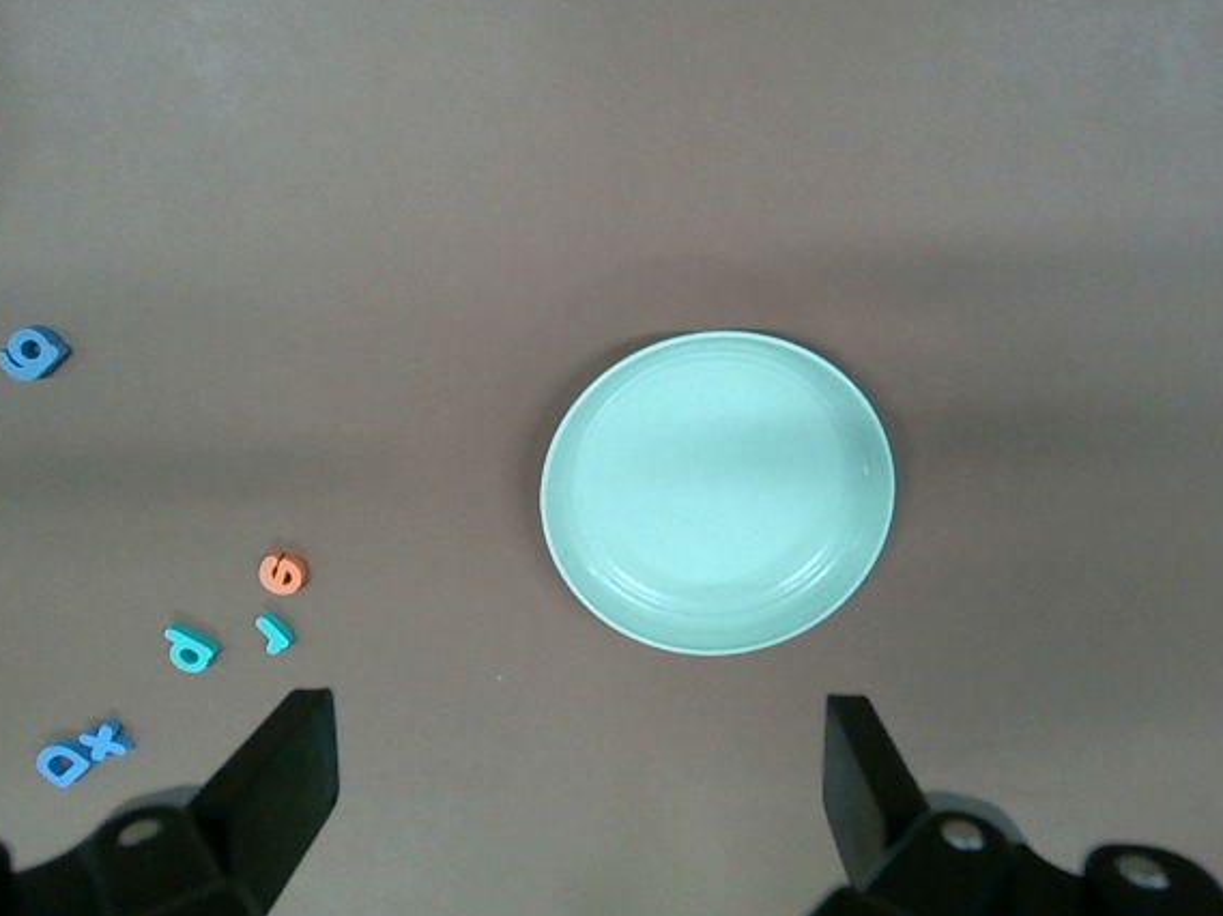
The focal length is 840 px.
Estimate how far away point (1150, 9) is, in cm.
41.3
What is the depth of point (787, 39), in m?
0.417
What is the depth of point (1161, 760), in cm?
55.5
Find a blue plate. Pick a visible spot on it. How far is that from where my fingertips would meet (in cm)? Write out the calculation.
Where the fingertips would meet: pixel (588, 712), depth ≈ 16.4 cm
Blue plate: pixel (721, 487), depth ≈ 48.6 cm
Ahead = object depth − fingertip depth = 48.6 − 16.4 = 32.2 cm
Right of the fingertips ≈ 5.6 cm
Down from the fingertips ≈ -1.5 cm
Straight-line distance = √(ahead² + right² + down²) = √(32.2² + 5.6² + (-1.5)²) = 32.7 cm
